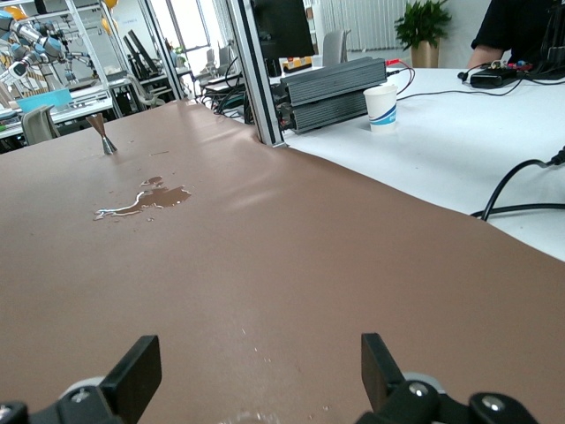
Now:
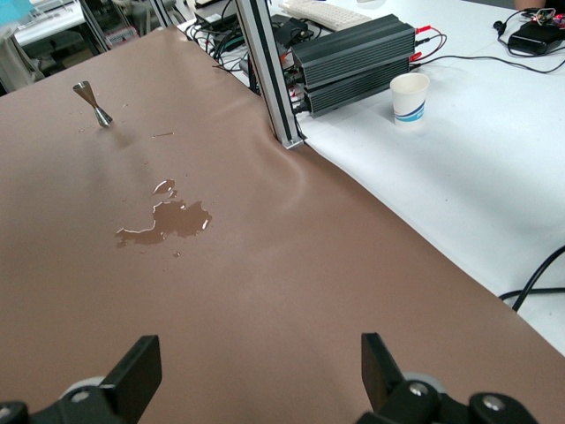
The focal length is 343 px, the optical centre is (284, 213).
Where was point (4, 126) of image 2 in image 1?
[18, 162]
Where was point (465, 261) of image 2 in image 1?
[434, 201]
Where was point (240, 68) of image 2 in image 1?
[238, 114]
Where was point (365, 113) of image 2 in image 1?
[345, 128]
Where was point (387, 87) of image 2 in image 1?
[365, 112]
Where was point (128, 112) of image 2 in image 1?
[132, 144]
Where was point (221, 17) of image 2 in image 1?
[227, 86]
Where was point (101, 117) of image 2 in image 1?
[107, 145]
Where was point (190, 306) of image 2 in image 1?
[153, 251]
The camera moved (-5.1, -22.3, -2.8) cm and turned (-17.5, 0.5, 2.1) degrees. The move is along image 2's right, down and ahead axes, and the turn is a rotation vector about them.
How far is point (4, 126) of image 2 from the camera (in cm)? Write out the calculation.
Same point in image 1: (18, 162)
Lens distortion: small
With the camera's turn undone = (18, 162) rotated by (17.5, -0.5, -2.1) degrees = (-17, 57)
Disparity in y = 57 − 126 = -69 px
Pixels from centre = 57 − 213 = -156 px
Depth = (focal length × move down − pixels from centre × move ahead) / disparity = (343 × (-22.3) − (-156) × (-2.8)) / (-69) = (-7648.9 − 436.8) / (-69) = -8085.7 / (-69) = 117.2 cm
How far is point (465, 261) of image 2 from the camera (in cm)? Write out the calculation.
Same point in image 1: (434, 201)
Lens distortion: small
With the camera's turn undone = (434, 201) rotated by (17.5, -0.5, -2.1) degrees = (437, 86)
Disparity in y = 86 − 261 = -175 px
Pixels from centre = 86 − 213 = -127 px
Depth = (focal length × move down − pixels from centre × move ahead) / disparity = (343 × (-22.3) − (-127) × (-2.8)) / (-175) = (-7648.9 − 355.6) / (-175) = -8004.5 / (-175) = 45.7 cm
